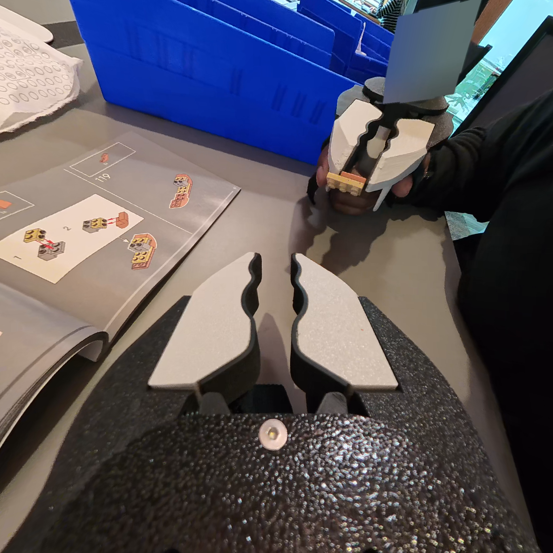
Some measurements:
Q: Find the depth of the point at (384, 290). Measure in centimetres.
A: 24.0 centimetres
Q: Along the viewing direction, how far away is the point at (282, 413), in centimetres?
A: 14.8 centimetres
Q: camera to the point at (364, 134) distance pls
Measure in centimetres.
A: 16.5 centimetres
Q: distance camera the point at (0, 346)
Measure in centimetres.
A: 9.4 centimetres
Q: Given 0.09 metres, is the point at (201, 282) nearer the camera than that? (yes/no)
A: no
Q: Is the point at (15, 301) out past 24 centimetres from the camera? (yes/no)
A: no
